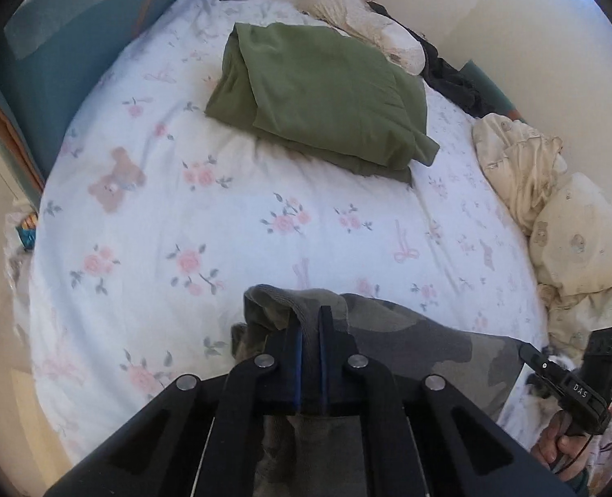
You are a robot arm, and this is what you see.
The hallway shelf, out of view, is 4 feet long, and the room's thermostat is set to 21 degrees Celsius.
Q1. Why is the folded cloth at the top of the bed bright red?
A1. It isn't red; it's olive green.

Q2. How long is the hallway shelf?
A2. The hallway shelf is 4 feet long.

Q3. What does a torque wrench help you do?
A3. It lets you tighten a bolt or nut to a specific torque.

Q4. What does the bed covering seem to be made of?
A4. Soft woven fabric, perhaps cotton

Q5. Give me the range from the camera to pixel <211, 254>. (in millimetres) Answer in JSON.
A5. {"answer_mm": 216}

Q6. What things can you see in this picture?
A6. Bed, patterned sheet, folded green cloth, camo garment, gripper, hand

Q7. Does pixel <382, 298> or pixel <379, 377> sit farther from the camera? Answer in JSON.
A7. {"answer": "pixel <382, 298>"}

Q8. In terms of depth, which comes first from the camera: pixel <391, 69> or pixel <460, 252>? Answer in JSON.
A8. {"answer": "pixel <391, 69>"}

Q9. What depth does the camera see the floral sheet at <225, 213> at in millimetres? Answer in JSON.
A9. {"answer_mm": 237}

